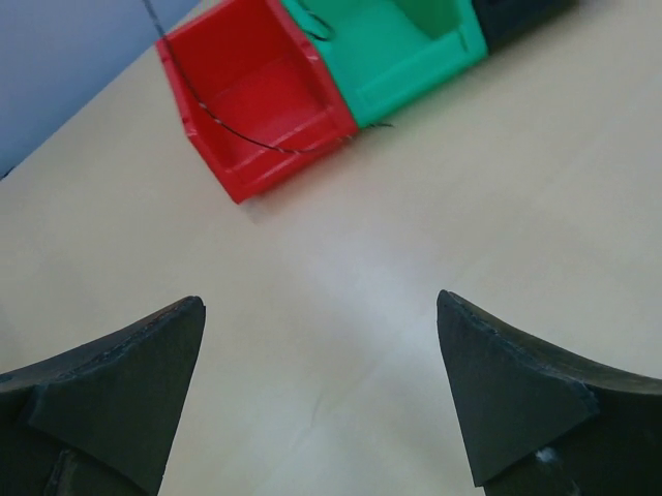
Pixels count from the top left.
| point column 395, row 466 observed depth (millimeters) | 250 |
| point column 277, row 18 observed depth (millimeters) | 340 |
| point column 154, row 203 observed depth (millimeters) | 411 |
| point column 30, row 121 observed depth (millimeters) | 546 |
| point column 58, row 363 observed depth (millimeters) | 86 |
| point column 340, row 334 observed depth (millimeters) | 295 |
